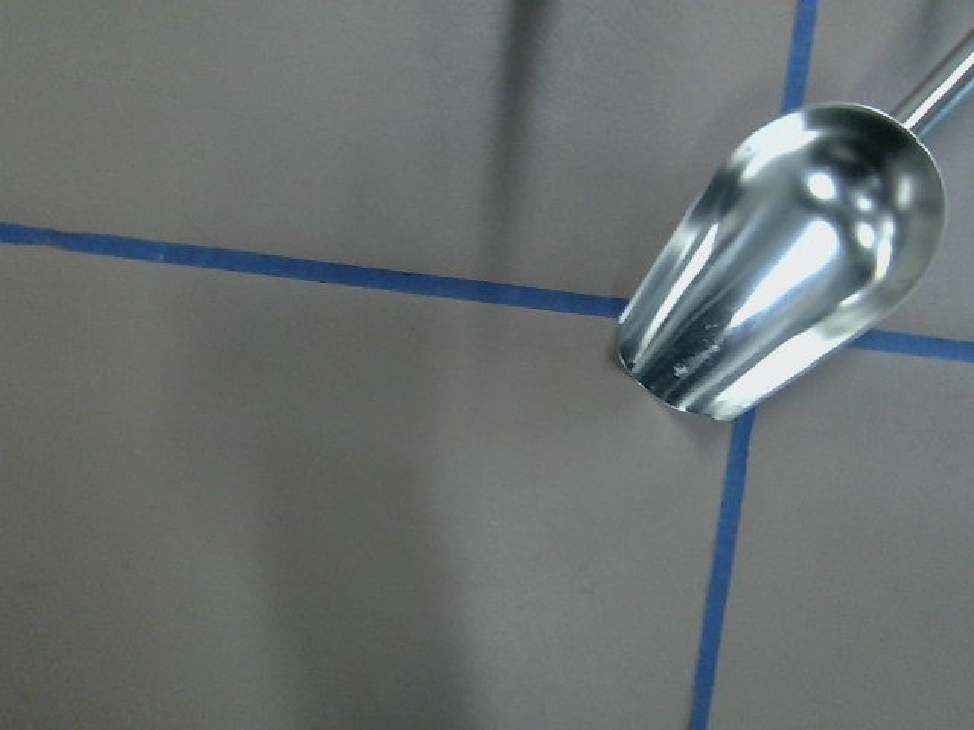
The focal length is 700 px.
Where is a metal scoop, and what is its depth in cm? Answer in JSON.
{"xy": [810, 236], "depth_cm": 31.2}
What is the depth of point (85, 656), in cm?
34.6
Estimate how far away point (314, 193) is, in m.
0.334
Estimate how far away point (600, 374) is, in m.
0.337
